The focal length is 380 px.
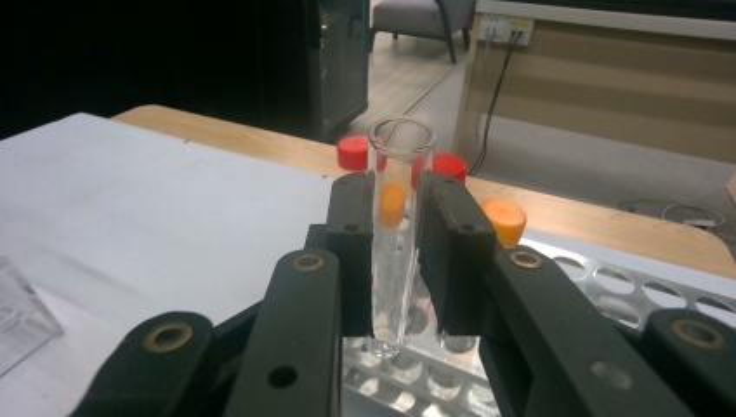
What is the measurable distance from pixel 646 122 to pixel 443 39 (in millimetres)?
2227

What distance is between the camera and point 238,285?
0.951ft

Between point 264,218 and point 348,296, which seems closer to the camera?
point 348,296

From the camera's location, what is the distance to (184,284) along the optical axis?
29.0 centimetres

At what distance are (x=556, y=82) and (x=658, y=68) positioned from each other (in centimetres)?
28.5

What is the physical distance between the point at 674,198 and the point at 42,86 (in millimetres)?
2363

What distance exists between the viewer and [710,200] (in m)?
1.645

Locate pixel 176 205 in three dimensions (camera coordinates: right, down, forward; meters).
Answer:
(-0.188, -0.002, 0.369)

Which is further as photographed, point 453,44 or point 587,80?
point 453,44

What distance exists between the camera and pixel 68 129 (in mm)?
496

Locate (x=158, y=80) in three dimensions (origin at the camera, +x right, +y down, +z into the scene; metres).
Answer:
(-0.769, -0.469, 1.381)

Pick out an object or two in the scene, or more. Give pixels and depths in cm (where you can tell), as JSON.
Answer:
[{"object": "metal tube rack", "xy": [608, 291]}, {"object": "orange-capped tube", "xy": [504, 219], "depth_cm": 15.4}]

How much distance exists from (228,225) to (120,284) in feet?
0.314

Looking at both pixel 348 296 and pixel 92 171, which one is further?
pixel 92 171

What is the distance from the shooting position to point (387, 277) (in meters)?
0.095

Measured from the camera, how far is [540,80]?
130.9 cm

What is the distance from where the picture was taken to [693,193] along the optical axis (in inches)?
66.64

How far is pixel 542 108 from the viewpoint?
1.355 metres
